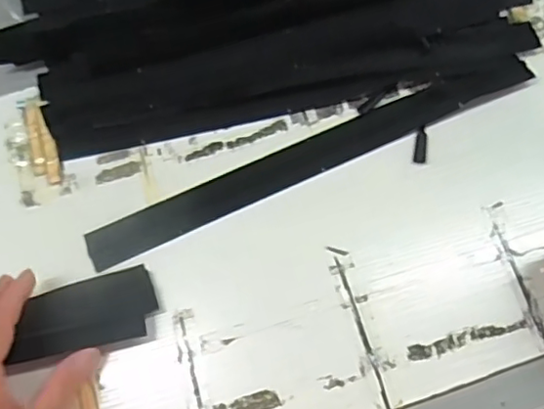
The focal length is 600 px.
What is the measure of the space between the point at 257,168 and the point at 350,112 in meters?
0.08

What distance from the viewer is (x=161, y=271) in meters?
0.42

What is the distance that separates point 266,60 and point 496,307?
0.802 ft

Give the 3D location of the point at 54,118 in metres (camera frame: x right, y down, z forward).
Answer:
(-0.166, -0.065, 0.466)

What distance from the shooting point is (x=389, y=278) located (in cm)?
41.1

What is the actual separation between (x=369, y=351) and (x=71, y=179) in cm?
24.9

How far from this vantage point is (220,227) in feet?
1.39

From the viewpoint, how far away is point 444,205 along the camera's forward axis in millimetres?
430

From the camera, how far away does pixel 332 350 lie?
1.295 ft

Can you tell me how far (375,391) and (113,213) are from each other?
0.727 feet

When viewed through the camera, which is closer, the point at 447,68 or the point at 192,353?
the point at 192,353

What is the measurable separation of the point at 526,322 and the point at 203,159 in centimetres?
25.5

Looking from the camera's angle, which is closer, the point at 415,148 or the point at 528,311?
the point at 528,311

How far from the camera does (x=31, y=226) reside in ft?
1.45

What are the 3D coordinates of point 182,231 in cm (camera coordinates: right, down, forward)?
(-6.4, 1.9, 43.4)

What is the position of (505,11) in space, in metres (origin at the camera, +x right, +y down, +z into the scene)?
(0.189, -0.156, 0.484)

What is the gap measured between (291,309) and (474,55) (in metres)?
0.24

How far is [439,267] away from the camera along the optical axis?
1.352 ft

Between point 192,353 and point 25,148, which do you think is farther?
point 25,148

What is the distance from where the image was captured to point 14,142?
466 mm

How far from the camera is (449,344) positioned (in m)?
0.39
